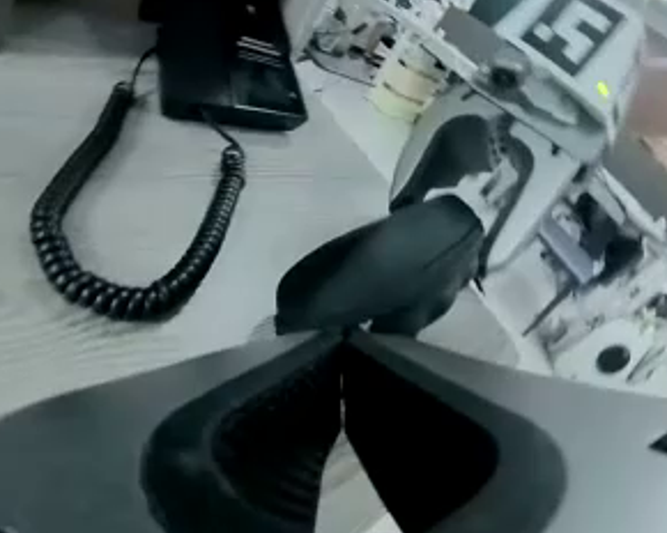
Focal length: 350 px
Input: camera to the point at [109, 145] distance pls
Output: ~0.168 m.
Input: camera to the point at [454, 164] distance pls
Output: ~0.261 m.
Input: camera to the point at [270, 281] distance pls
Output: ~0.190 m.
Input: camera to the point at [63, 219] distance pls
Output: ~0.140 m.
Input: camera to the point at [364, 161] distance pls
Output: ~0.326 m.
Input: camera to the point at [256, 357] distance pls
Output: ~0.098 m.
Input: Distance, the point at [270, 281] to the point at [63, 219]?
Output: ~0.108 m.
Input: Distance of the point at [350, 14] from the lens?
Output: ~0.805 m.
